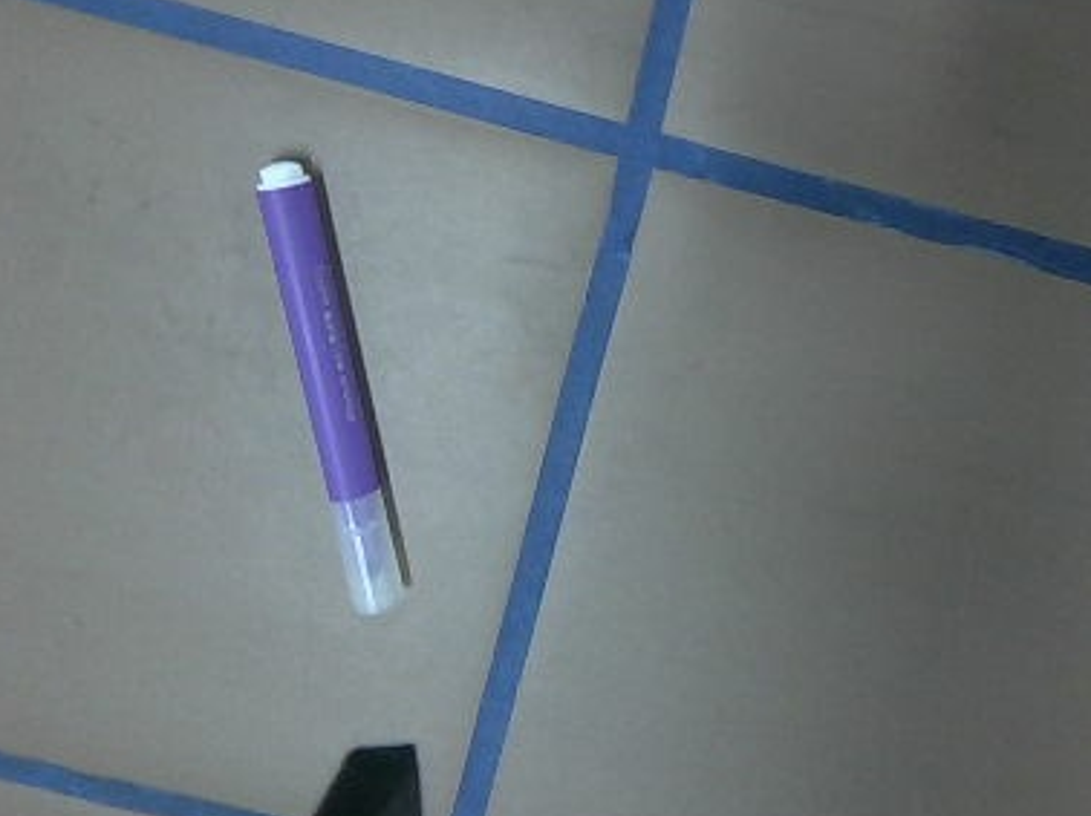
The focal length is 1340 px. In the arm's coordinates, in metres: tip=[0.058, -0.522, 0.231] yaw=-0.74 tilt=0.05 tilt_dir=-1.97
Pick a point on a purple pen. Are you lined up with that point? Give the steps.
Purple pen: at (310, 275)
Spot straight below the gripper: (751, 353)
Gap right in the image ≈ -0.124 m
Gap up in the image ≈ 0.028 m
Image right, in the arm's axes = (cos(yaw), sin(yaw)) = (cos(-0.74), sin(-0.74)) = (0.738, -0.674)
Image up, in the arm's axes = (-sin(yaw), cos(yaw)) = (0.674, 0.738)
Move = gap right × image right + gap up × image up = -0.124 × (0.738, -0.674) + 0.028 × (0.674, 0.738) = (-0.073, 0.104) m
Goal = tip + move = (0.058, -0.522) + (-0.073, 0.104) = (-0.015, -0.418) m
Length of the move = √((-0.073)² + 0.104²) = 0.127 m
Lined up (within 0.02 m)? 0.127 ≥ 0.02, so no
